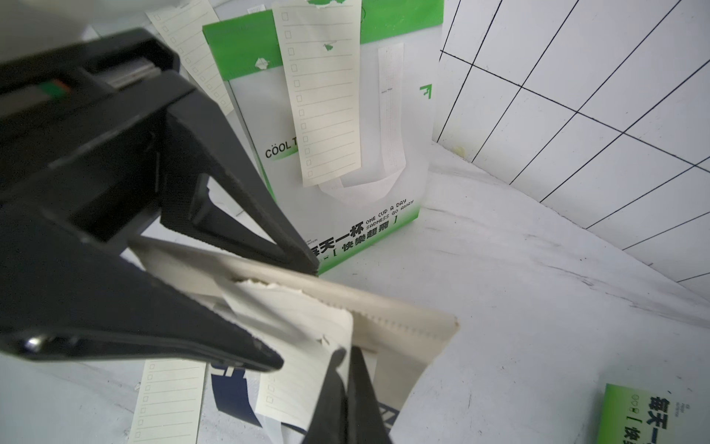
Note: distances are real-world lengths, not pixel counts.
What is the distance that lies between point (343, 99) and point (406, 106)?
0.244ft

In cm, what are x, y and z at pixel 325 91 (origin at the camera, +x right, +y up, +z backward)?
(-1.6, 10.4, -21.2)

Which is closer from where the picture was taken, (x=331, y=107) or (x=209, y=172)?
(x=209, y=172)

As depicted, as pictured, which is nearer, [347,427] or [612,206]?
[347,427]

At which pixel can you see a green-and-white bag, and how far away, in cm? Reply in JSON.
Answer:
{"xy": [345, 214], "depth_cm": 29.3}

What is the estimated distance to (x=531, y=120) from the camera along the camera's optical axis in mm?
377

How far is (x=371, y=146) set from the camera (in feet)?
0.868

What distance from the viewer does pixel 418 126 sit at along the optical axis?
0.280m

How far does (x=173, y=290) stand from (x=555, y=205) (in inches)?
21.54

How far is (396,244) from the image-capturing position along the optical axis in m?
0.383

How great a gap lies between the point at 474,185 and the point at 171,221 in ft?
1.502

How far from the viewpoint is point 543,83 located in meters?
0.342

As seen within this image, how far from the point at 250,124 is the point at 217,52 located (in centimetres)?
4.7

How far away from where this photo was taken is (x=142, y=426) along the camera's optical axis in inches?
10.49

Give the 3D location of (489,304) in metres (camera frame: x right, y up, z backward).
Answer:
(0.203, -0.108, -0.346)

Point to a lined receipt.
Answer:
(300, 384)

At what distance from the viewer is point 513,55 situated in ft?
1.134

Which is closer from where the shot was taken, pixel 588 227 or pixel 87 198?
pixel 87 198

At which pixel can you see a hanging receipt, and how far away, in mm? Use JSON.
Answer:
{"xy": [322, 96], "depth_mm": 212}

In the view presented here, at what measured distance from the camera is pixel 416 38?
0.224 m
